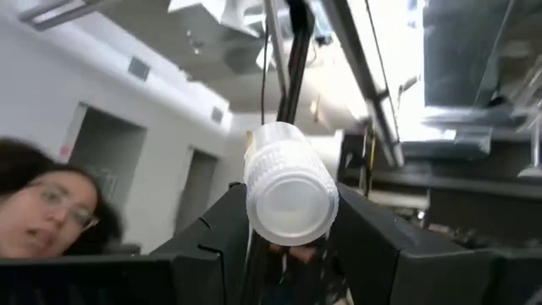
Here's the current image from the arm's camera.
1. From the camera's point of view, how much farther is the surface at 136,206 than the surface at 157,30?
44 cm
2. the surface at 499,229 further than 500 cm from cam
no
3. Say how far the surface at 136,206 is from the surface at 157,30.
201 cm
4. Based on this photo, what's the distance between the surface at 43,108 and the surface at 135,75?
98 cm
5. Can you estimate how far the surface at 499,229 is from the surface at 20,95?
509 cm
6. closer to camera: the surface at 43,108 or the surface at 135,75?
the surface at 43,108
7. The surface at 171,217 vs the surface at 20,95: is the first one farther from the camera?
yes
